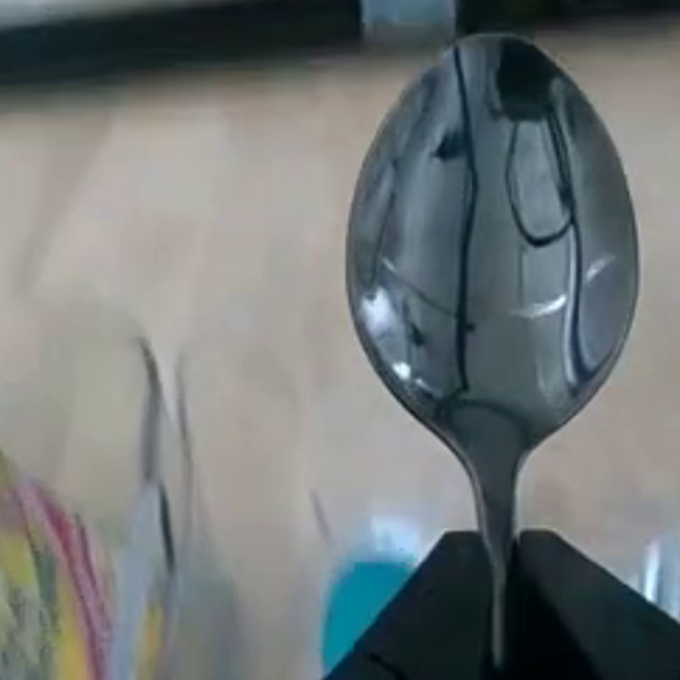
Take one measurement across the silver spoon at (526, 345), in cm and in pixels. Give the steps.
True span ~ 3.1 cm
Endpoints: (363, 345), (622, 345)
Apparent span = 622 - 363 = 259 px
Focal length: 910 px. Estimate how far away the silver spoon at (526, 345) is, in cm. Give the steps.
Distance from the camera = focal length * true span / apparent span = 910 * 3.1 / 259 = 10.9 cm
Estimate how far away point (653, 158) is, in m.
0.437
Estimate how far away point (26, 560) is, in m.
0.216
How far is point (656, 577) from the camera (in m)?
0.301
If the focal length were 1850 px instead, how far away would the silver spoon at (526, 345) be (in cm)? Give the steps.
Distance from the camera = focal length * true span / apparent span = 1850 * 3.1 / 259 = 22.1 cm
